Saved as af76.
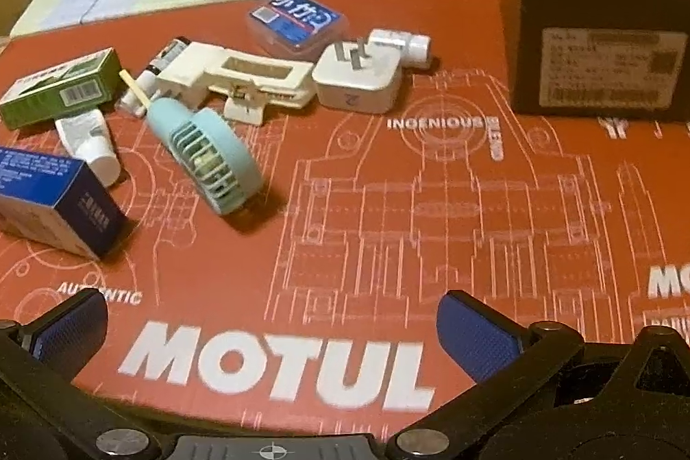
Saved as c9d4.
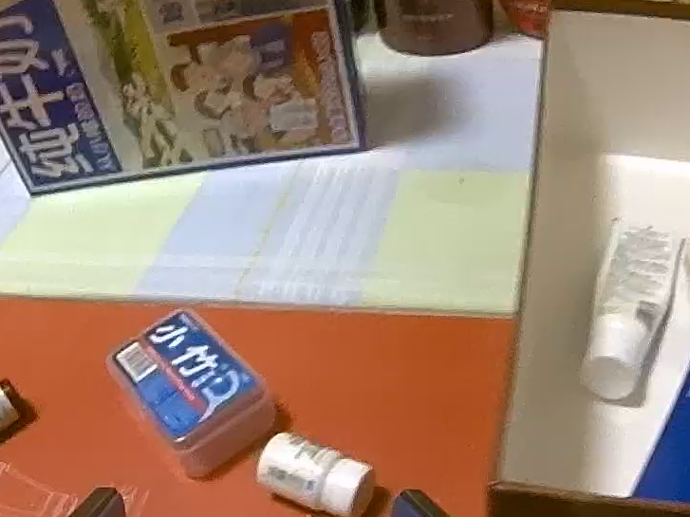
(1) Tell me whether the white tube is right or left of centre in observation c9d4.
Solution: right
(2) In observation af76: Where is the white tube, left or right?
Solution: left
